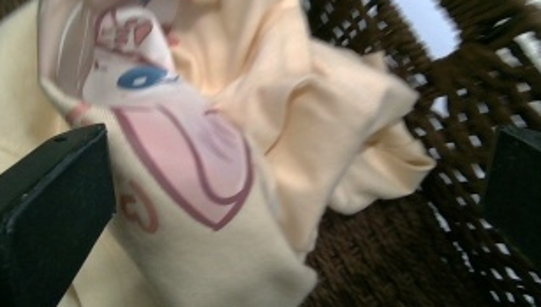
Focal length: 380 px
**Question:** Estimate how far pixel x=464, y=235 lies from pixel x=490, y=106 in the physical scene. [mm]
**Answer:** 83 millimetres.

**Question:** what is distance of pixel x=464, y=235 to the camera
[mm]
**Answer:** 213 millimetres.

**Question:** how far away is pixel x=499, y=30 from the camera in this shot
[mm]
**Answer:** 145 millimetres.

